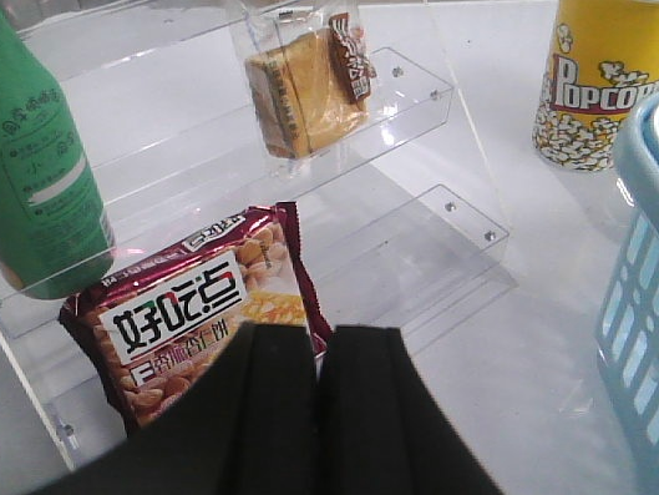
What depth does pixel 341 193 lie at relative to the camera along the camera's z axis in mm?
567

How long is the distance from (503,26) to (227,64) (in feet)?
1.17

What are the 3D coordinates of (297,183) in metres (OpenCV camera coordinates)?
(-0.022, -0.044, 0.420)

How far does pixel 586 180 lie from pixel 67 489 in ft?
1.90

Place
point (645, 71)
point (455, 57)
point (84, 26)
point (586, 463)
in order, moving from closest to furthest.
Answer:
point (84, 26) < point (586, 463) < point (645, 71) < point (455, 57)

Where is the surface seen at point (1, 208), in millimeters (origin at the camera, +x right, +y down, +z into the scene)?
(-161, -19, 300)

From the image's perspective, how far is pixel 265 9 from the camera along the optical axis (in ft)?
1.28

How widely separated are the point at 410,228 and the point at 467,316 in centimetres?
10.1

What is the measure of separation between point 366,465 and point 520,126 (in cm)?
61.0

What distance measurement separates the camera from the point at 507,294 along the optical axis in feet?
1.58

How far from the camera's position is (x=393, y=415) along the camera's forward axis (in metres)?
0.09

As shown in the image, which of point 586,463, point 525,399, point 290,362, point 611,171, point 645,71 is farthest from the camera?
point 611,171

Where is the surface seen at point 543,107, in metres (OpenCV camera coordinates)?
(0.200, -0.130, 0.571)

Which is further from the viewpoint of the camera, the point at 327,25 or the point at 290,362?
the point at 327,25

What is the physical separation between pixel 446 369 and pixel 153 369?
0.673 ft

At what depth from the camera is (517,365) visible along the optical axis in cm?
43.9

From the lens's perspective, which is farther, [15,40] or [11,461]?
[11,461]

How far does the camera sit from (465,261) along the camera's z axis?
508 millimetres

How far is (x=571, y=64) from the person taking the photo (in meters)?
0.51

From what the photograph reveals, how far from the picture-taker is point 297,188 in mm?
418

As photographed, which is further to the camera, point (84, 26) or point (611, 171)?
point (611, 171)

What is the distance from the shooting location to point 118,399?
34.5cm

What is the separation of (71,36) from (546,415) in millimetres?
375
